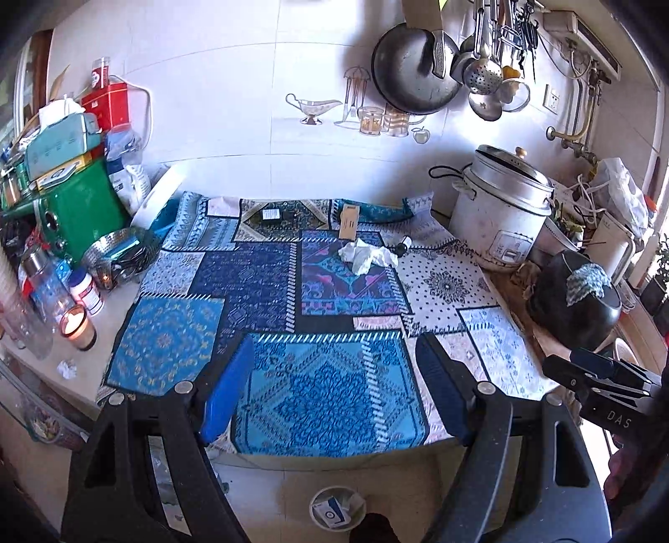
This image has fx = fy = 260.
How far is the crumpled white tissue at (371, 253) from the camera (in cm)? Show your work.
Real size: about 10.1 cm
Endpoints: (342, 261), (389, 249)
Apparent size = sqrt((389 - 342)^2 + (261 - 249)^2) = 49 px
Depth = focal length * real size / apparent size = 260 * 10.1 / 49 = 53.6 cm
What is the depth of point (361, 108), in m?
0.52
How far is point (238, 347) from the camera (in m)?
0.10
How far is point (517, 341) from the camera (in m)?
0.39
